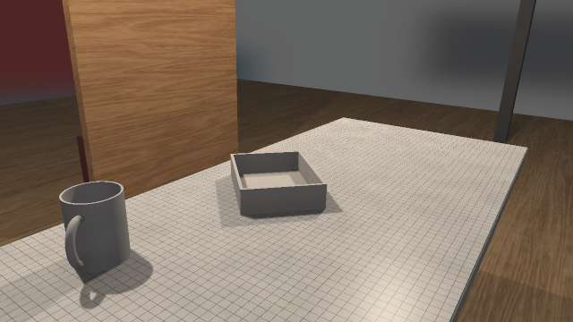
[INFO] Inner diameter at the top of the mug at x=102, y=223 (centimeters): 7
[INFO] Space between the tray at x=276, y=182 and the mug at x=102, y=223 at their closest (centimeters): 17
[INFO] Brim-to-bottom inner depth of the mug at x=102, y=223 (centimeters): 9
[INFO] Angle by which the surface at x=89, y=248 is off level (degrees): 89
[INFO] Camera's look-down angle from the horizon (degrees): 19
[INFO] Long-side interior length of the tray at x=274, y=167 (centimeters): 17
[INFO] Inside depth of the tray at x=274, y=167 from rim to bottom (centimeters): 4
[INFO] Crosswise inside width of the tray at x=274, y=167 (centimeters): 13
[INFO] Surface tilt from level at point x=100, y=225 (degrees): 90
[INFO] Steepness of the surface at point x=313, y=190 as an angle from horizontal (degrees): 89
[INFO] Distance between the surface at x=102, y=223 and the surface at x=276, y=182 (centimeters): 34
